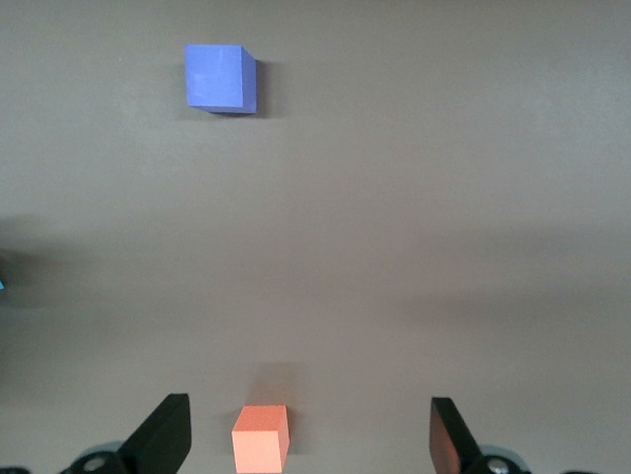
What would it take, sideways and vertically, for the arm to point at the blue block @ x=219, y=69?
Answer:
left: 11.3 centimetres, up: 22.1 centimetres
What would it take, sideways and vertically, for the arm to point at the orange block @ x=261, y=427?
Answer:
left: 8.9 centimetres, down: 20.5 centimetres
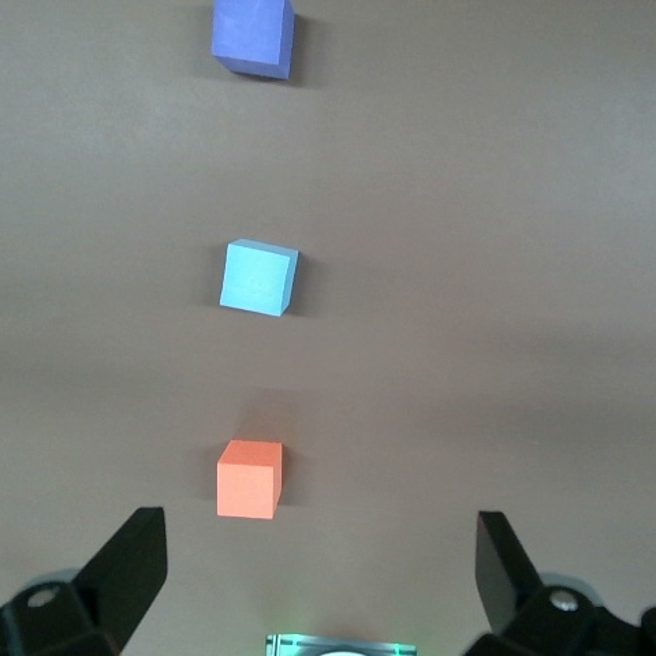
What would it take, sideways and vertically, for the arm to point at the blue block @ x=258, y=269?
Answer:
left: 8.4 centimetres, up: 7.7 centimetres
